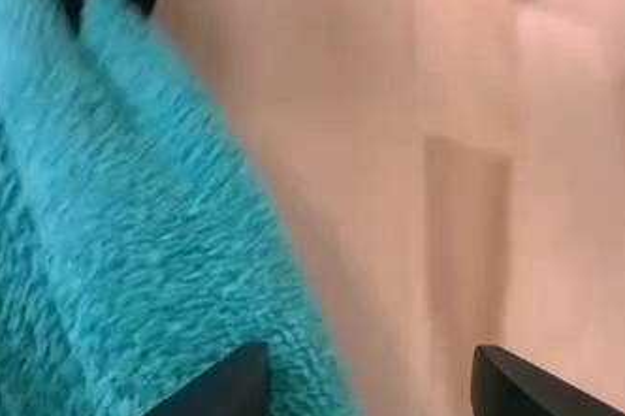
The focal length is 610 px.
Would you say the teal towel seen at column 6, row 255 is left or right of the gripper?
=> For the teal towel seen at column 6, row 255, it's left.
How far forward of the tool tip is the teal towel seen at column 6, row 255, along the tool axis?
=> 0.014 meters from the fingertips.
